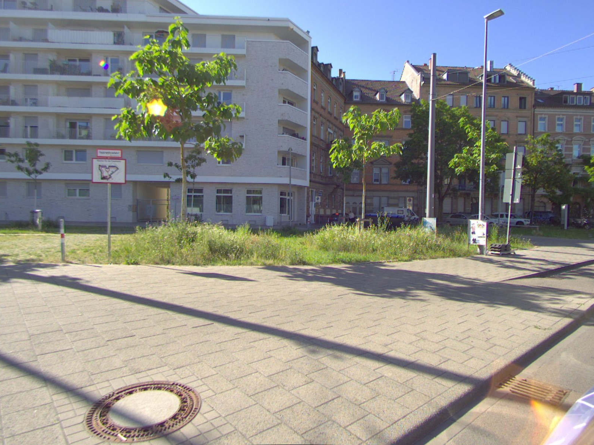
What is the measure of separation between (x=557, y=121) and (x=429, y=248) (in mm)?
51439

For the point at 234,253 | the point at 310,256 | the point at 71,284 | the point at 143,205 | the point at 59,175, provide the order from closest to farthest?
the point at 71,284
the point at 234,253
the point at 310,256
the point at 59,175
the point at 143,205

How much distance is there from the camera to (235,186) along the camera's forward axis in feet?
113

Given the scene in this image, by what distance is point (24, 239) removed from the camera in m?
13.9

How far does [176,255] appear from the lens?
8.94m

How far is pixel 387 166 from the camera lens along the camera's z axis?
50.0 metres

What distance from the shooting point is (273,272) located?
7.83 meters

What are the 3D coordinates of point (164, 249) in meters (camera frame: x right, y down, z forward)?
(-3.47, 0.68, 9.60)

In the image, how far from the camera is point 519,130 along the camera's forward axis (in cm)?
5073

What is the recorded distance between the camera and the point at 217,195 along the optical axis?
37.7m

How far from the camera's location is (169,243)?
9606 millimetres

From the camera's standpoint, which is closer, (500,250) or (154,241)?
(154,241)

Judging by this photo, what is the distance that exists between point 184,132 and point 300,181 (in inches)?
1033

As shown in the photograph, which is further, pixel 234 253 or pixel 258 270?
pixel 234 253

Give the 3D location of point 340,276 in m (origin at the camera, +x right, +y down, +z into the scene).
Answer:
(0.92, 1.09, 7.82)

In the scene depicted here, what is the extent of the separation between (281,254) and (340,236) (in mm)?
3188

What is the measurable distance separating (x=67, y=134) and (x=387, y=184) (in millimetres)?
37299

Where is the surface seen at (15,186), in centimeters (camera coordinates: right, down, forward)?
(-2596, -322, 3370)

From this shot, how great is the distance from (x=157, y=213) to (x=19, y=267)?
3498cm

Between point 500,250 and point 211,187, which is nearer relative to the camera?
point 500,250

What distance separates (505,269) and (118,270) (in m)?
9.70

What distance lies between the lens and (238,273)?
24.7 feet

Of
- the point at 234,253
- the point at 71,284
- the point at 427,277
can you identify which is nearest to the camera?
the point at 71,284
